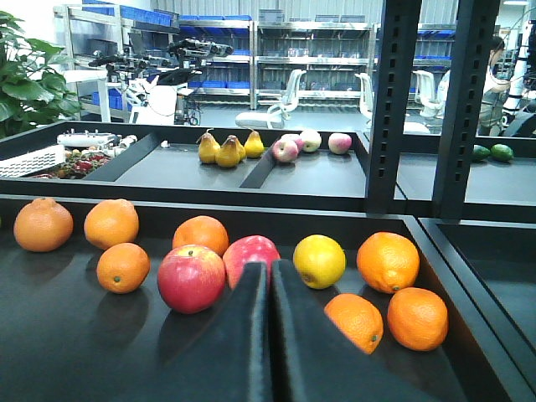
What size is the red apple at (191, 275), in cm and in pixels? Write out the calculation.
Real size ≈ 9.5 cm
Opposite edges: (191, 244), (191, 313)
Size in the image = 313 − 244 = 69 px
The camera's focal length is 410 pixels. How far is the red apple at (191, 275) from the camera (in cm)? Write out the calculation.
Depth = focal length × real size ÷ size in the image = 410 × 9.5 ÷ 69 = 56.4 cm
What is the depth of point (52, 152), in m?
1.249
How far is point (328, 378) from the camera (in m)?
0.064
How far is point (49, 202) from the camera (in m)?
0.762
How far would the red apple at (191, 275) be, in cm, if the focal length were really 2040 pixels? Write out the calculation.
Depth = focal length × real size ÷ size in the image = 2040 × 9.5 ÷ 69 = 280.9 cm
